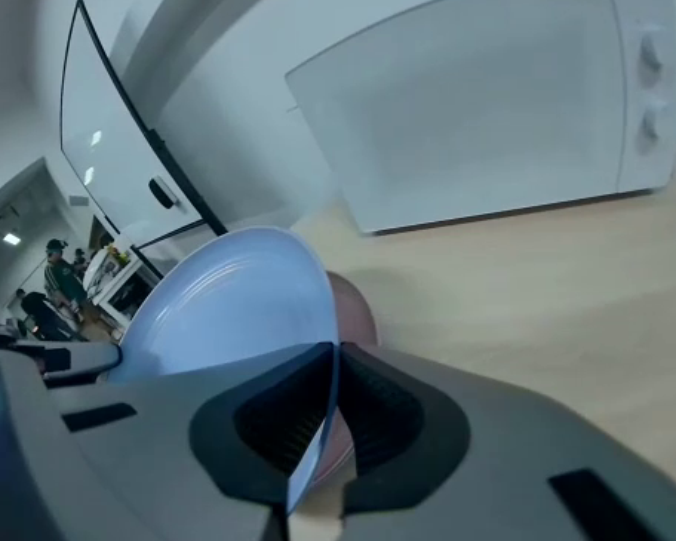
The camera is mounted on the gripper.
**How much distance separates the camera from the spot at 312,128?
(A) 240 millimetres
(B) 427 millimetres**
(A) 240 millimetres

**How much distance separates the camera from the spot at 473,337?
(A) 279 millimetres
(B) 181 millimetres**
(B) 181 millimetres

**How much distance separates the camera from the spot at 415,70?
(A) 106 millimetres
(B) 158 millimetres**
(B) 158 millimetres

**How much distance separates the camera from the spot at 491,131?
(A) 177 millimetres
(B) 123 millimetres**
(A) 177 millimetres

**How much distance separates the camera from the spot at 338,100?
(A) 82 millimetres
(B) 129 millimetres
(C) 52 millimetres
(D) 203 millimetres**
(D) 203 millimetres

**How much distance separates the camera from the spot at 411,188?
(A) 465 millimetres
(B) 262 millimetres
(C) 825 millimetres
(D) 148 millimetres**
(B) 262 millimetres

